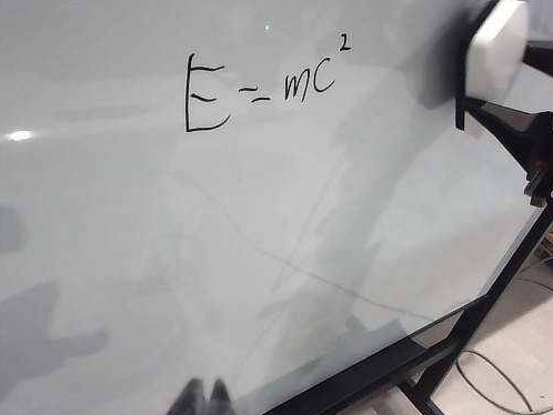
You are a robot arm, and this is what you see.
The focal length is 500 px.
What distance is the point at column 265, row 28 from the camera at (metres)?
Approx. 0.305 metres.

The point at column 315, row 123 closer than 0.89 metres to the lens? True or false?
True.

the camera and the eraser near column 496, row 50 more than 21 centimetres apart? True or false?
True.

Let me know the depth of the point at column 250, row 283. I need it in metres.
Approx. 0.464 metres.

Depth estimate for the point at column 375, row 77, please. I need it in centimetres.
Approx. 39.5 centimetres.

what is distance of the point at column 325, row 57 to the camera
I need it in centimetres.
Approx. 35.0 centimetres.

